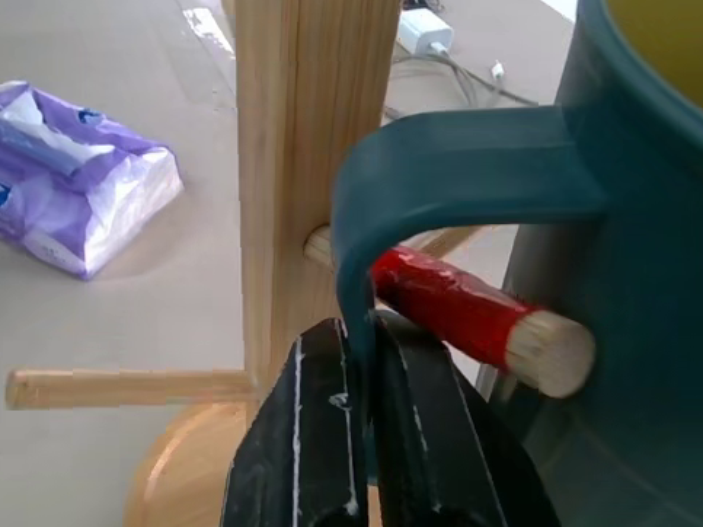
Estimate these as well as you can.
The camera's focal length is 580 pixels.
Q: Compare the depth of the spot at column 108, row 382 and the spot at column 204, row 104; which is closer to the camera?
A: spot at column 108, row 382
Q: ok so the spot at column 431, row 88 and the spot at column 118, row 235, which one is further away from the camera in this shot
A: spot at column 431, row 88
Q: Distance of the spot at column 539, row 351 from the lens (m)? A rough figure will do. Digits only.
A: 0.07
Q: What is the depth value of the spot at column 136, row 307 (m)? A rough figure will do. Digits only.
A: 0.30
Q: Checking: how far is the spot at column 159, row 188 from my camera right now (m)? A rough figure will do. Digits only.
A: 0.33
